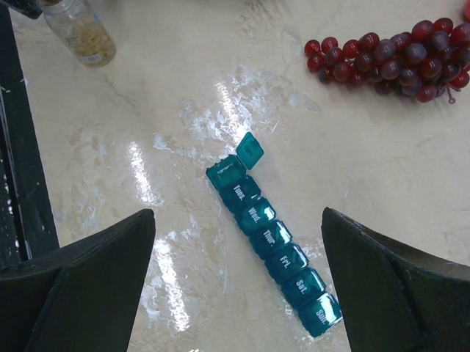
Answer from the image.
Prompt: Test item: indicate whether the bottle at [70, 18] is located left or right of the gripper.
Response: left

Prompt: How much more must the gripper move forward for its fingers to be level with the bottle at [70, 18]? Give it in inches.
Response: 9.6 in

